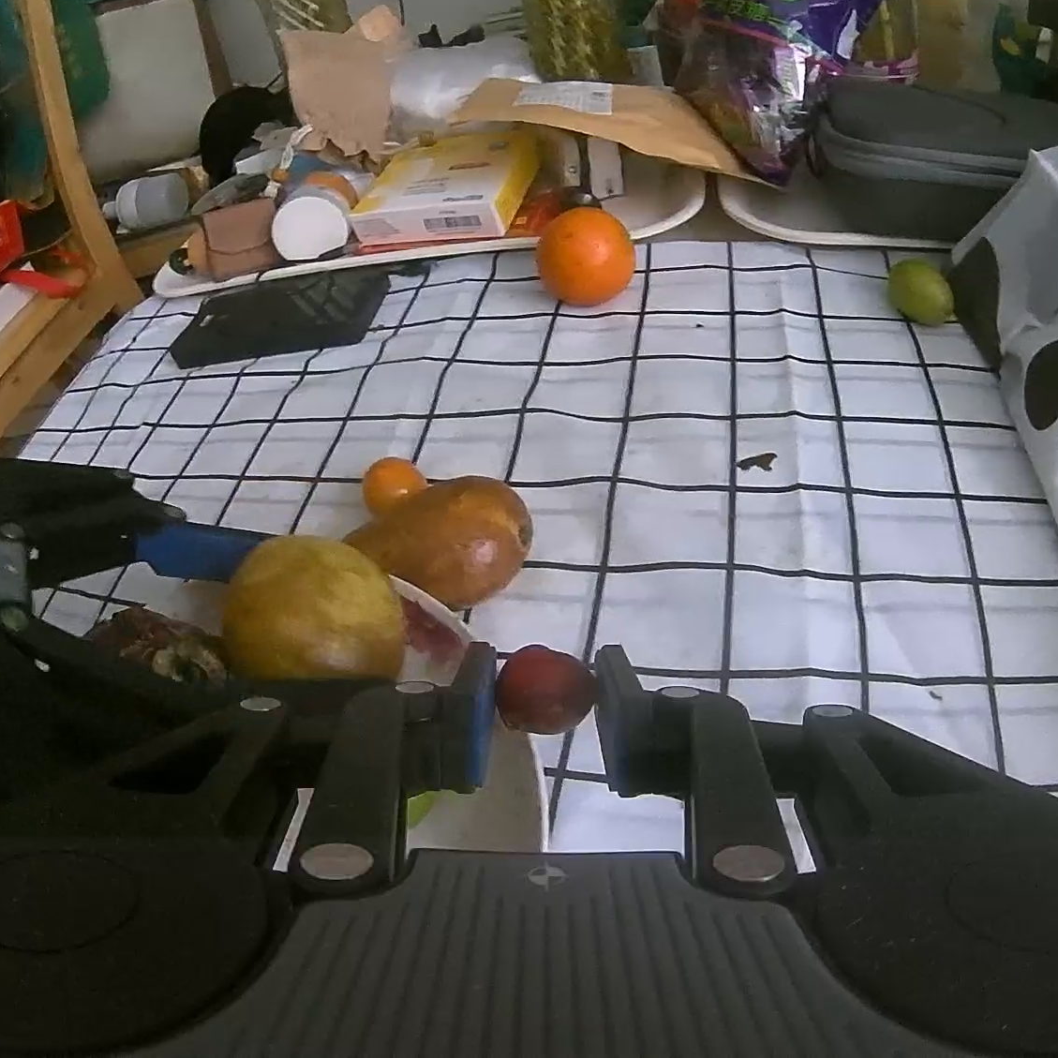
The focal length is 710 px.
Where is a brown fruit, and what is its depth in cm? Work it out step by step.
Position in the image: (457, 540)
Edges: (416, 495), (485, 599)
Size in the image = sqrt((485 - 416)^2 + (599 - 495)^2) = 125 px
Real size: about 4.5 cm
Distance = focal length * real size / size in the image = 710 * 4.5 / 125 = 25.6 cm
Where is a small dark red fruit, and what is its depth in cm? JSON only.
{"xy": [545, 692], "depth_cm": 12.2}
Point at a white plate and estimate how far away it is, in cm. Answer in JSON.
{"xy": [665, 192], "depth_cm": 42.4}
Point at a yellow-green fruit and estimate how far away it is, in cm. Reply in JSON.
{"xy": [311, 607], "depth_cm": 18.2}
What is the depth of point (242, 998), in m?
0.04
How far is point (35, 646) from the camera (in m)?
0.12
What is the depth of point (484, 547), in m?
0.23
